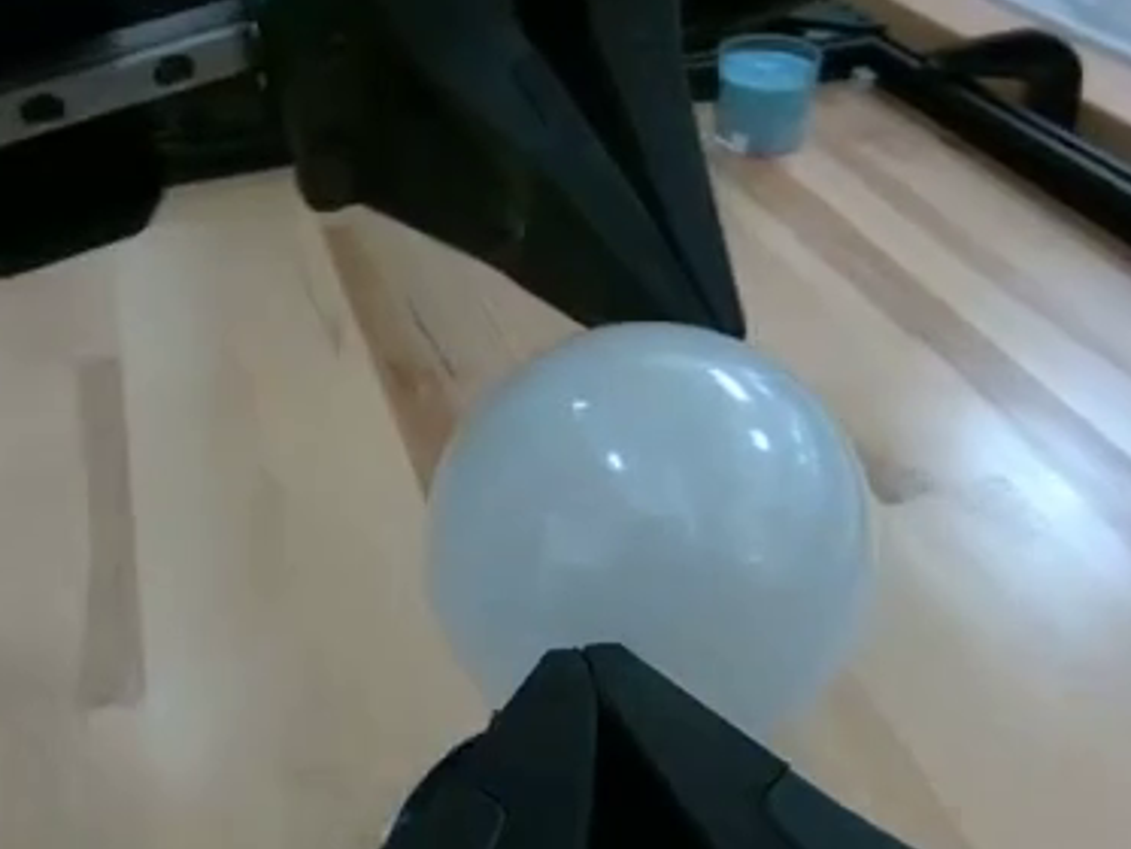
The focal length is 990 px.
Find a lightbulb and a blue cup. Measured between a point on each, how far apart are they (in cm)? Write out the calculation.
Lightbulb: at (650, 495), depth ≈ 13.2 cm
Blue cup: at (771, 62), depth ≈ 49.1 cm
Difference across the image ≈ 25.2 cm
Depth difference = 49.1 − 13.2 = 35.9 cm
Straight-line distance = √(difference across the image² + depth difference²) = √(25.2² + 35.9²) = 43.9 cm
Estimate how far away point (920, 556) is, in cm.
30.0
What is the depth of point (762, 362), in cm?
14.2
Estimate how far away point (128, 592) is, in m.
0.296
